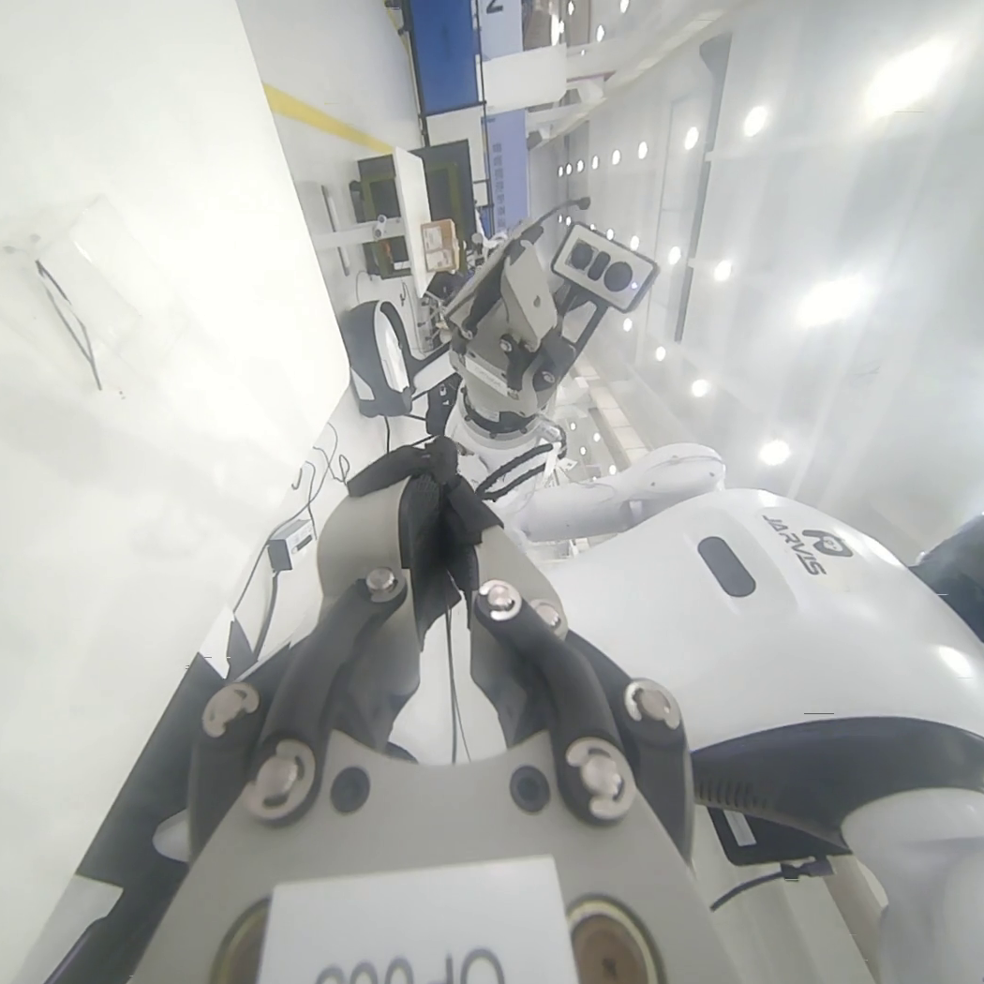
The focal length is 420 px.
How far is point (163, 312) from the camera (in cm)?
38.2
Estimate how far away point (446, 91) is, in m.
4.875
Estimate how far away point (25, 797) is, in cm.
24.0
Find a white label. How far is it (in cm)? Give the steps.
Location: (484, 926)
Edges: (268, 923), (565, 923)
Apparent size = 565 - 268 = 297 px
Actual size ≈ 3.2 cm
Distance from the camera = focal length * actual size / apparent size = 420 * 3.2 / 297 = 4.5 cm
